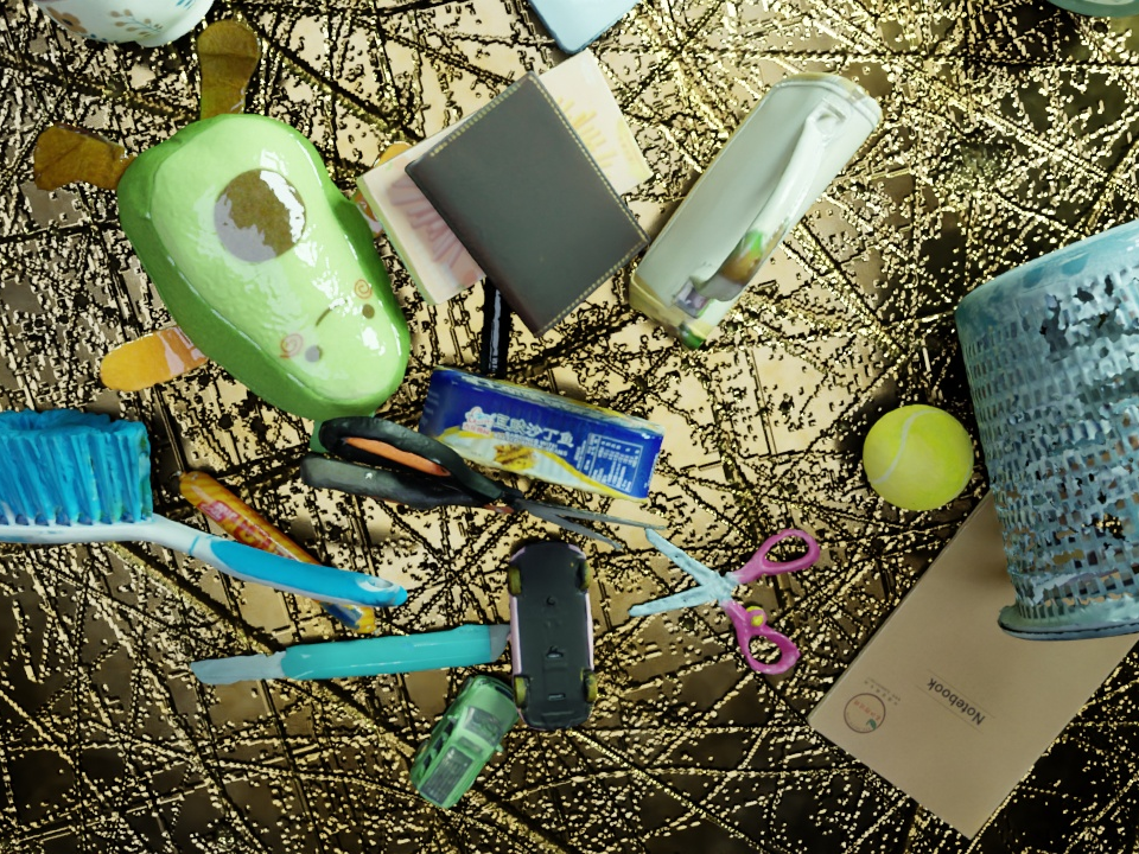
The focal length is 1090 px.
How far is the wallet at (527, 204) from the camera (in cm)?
62.1
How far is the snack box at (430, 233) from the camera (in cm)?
63.8
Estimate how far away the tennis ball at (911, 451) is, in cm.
67.4
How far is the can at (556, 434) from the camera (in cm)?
66.2
